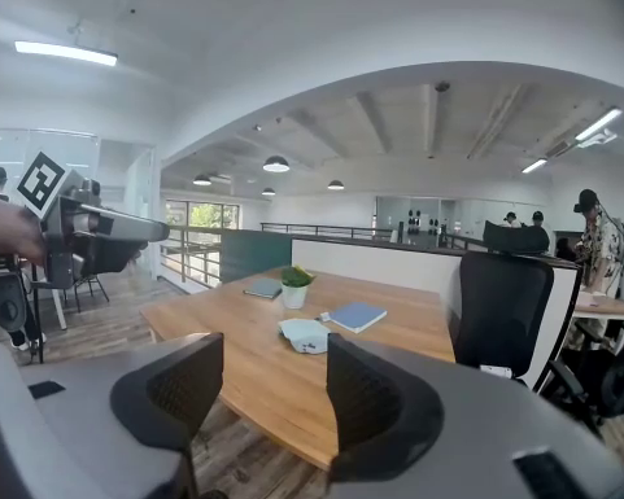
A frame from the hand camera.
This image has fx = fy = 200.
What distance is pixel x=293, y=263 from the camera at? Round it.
56 in
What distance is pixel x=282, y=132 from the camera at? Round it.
160 in
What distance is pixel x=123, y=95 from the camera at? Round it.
64 in
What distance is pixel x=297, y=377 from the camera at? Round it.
16 in
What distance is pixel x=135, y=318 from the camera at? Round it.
63 in
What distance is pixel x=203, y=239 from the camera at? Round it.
107 in
